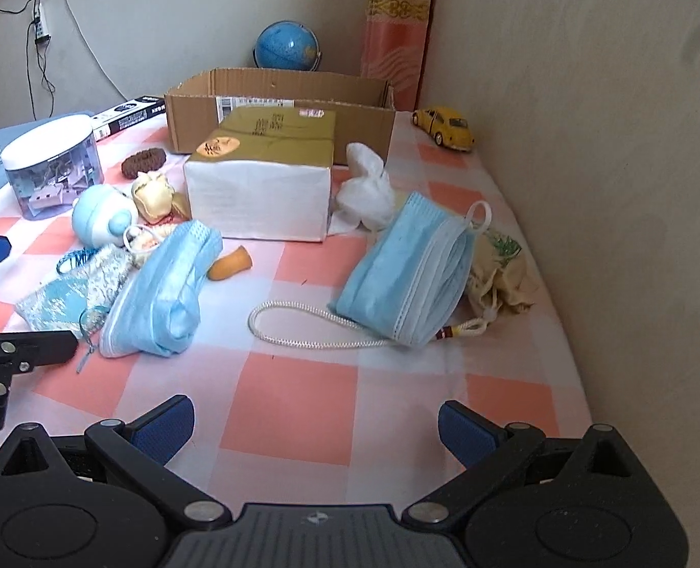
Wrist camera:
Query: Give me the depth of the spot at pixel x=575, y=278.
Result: In this image, the depth of the spot at pixel x=575, y=278 is roughly 23.5 cm.
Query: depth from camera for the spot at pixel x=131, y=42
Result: The spot at pixel x=131, y=42 has a depth from the camera of 106.7 cm.
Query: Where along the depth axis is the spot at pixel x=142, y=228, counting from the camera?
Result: The distance from the camera to the spot at pixel x=142, y=228 comes out to 24.1 cm.
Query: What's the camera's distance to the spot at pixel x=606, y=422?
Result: Judging by eye, the spot at pixel x=606, y=422 is 17.1 cm from the camera.
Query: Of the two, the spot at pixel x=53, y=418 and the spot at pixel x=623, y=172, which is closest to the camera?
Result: In the comparison between the spot at pixel x=53, y=418 and the spot at pixel x=623, y=172, the closer to the camera is the spot at pixel x=53, y=418.
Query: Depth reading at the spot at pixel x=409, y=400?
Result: Seen from the camera, the spot at pixel x=409, y=400 lies at a depth of 17.5 cm.
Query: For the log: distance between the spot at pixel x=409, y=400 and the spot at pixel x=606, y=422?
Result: The 3D distance between the spot at pixel x=409, y=400 and the spot at pixel x=606, y=422 comes to 12.2 cm.
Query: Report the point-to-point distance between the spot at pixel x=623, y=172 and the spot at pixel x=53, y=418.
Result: The estimated distance from the spot at pixel x=53, y=418 to the spot at pixel x=623, y=172 is 34.9 cm.
